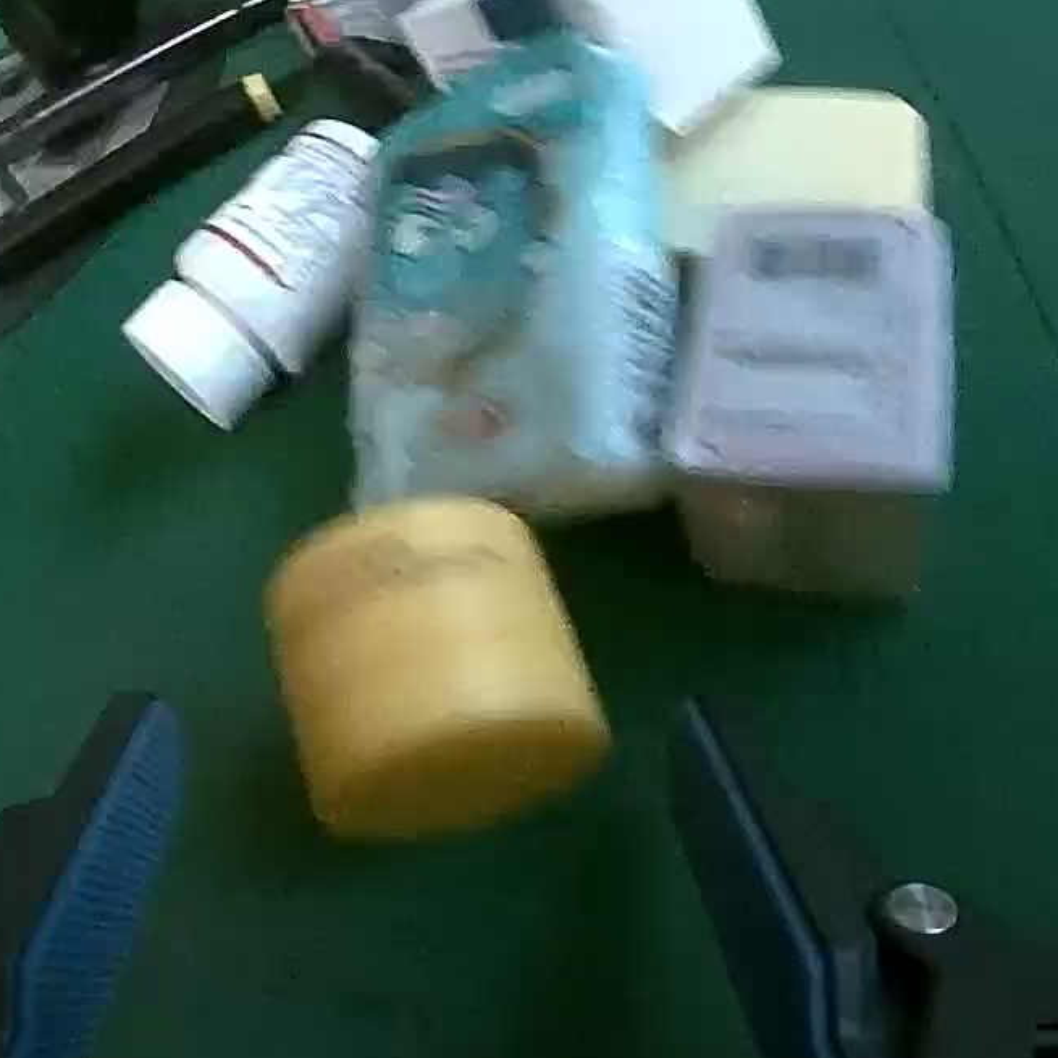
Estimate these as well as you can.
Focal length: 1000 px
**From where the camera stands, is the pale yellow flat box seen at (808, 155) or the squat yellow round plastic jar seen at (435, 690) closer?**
squat yellow round plastic jar

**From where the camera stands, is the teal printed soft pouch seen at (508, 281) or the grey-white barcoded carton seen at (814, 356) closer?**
grey-white barcoded carton

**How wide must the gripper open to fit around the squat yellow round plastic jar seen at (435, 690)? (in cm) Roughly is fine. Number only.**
4

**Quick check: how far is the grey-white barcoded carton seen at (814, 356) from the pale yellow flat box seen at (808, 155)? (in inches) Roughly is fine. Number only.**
2

